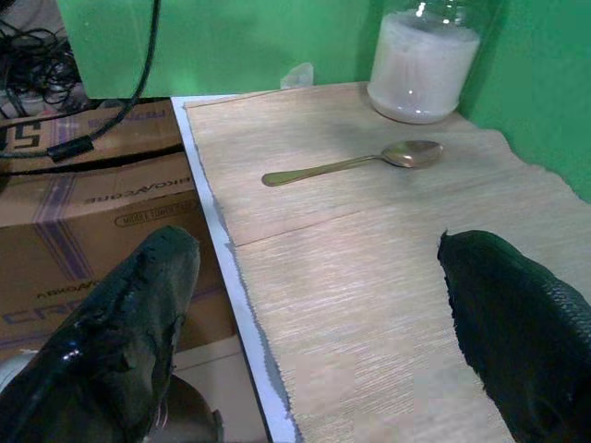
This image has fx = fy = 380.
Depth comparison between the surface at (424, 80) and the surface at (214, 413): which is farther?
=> The surface at (214, 413)
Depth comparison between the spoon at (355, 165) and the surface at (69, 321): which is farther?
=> The spoon at (355, 165)
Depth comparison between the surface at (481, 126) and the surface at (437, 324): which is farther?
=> The surface at (481, 126)
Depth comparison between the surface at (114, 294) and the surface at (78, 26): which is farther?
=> The surface at (78, 26)
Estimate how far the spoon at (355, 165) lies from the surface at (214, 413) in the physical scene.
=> About 38.3 centimeters
